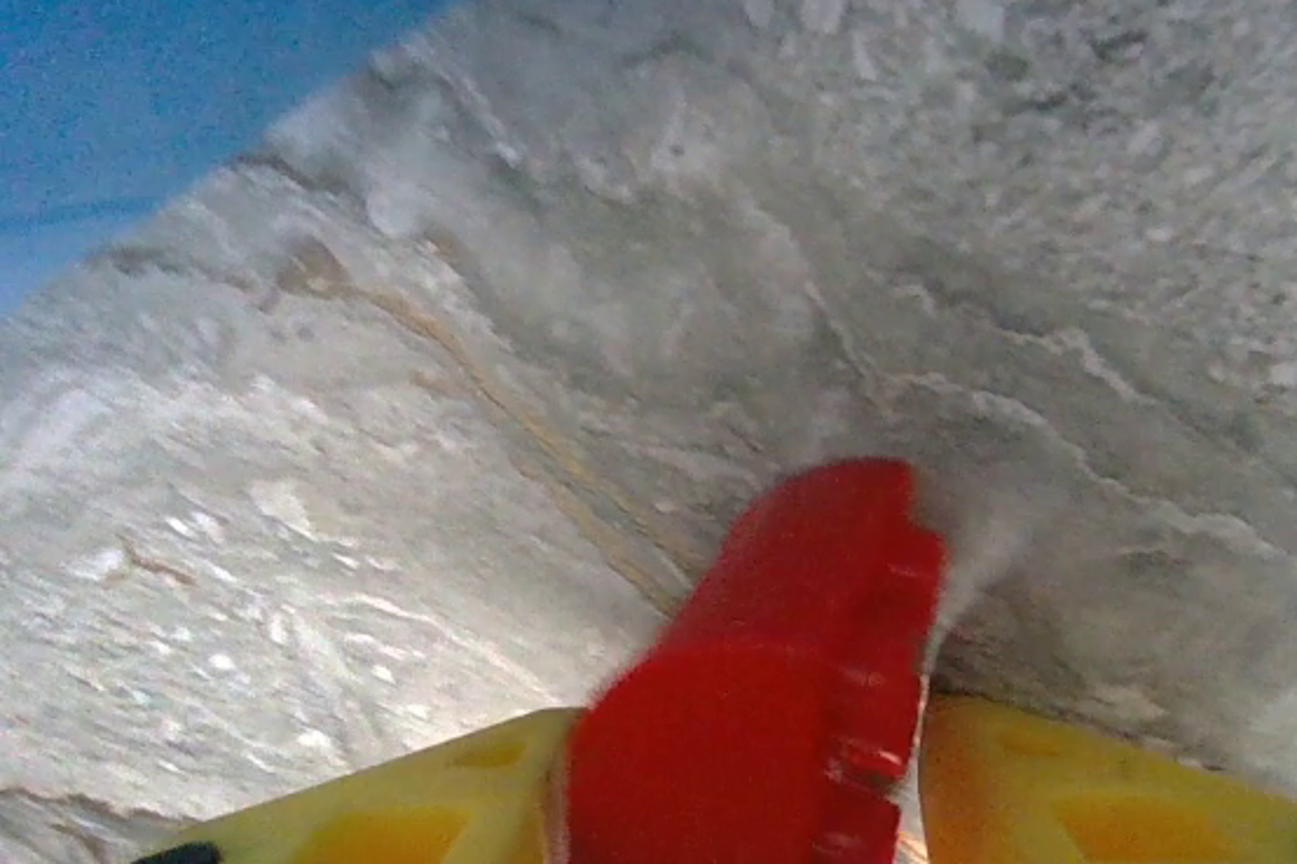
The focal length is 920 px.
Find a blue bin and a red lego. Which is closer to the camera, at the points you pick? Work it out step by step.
Blue bin: at (122, 48), depth ≈ 9.7 cm
Red lego: at (726, 827), depth ≈ 6.8 cm
Depths: 6.8 < 9.7
Closer to the camera: red lego
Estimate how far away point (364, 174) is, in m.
0.097
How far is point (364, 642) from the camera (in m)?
0.122
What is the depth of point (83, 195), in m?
0.110
